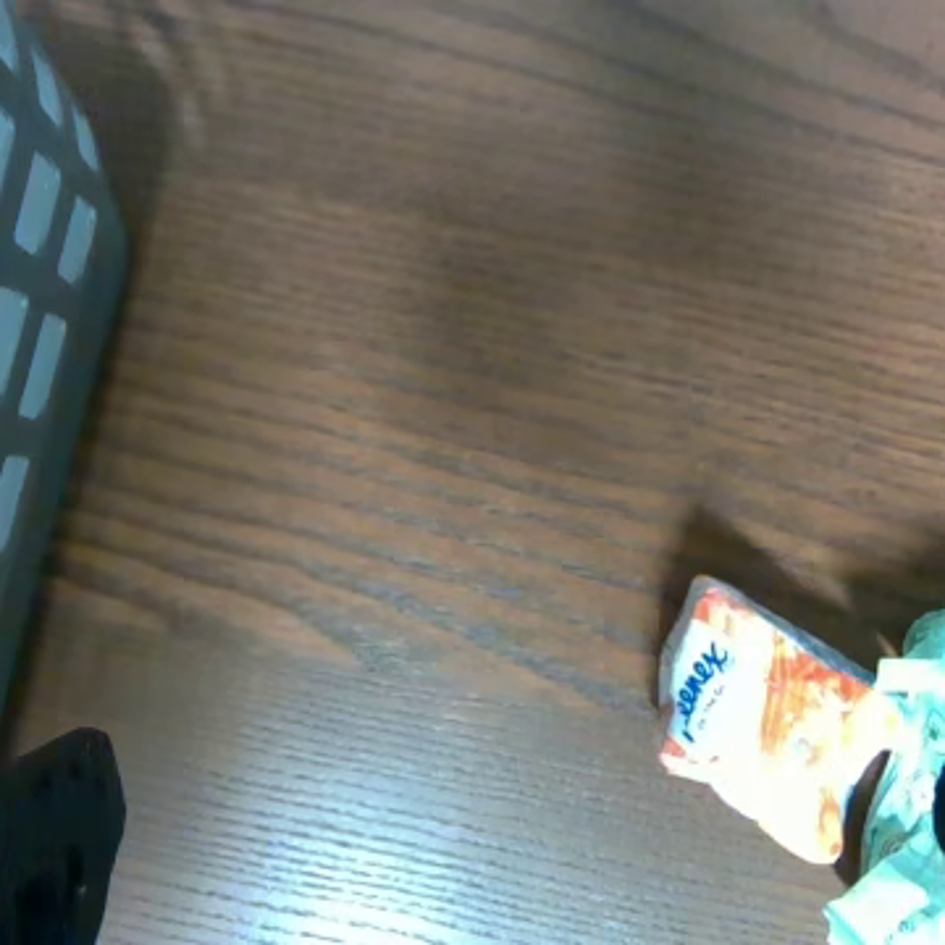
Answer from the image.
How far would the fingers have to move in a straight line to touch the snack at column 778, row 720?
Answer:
Something like 0.139 m.
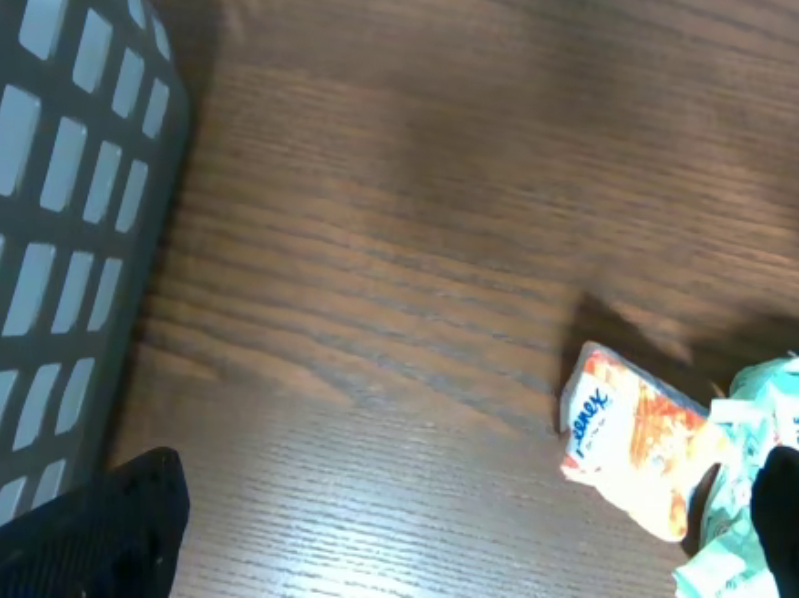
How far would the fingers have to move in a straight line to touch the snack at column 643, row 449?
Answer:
Something like 0.140 m.
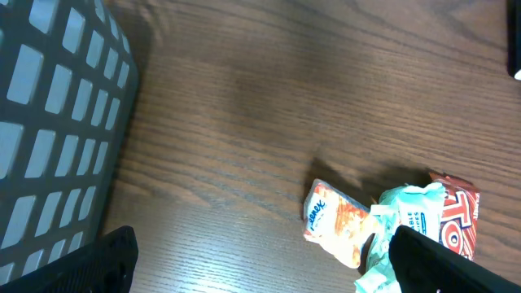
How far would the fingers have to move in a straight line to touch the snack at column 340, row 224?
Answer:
Something like 0.140 m.
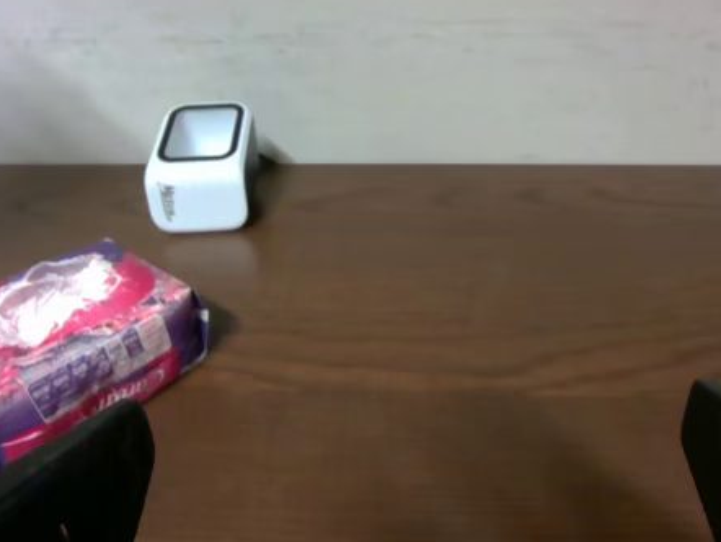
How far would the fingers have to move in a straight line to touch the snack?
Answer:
Something like 0.254 m.
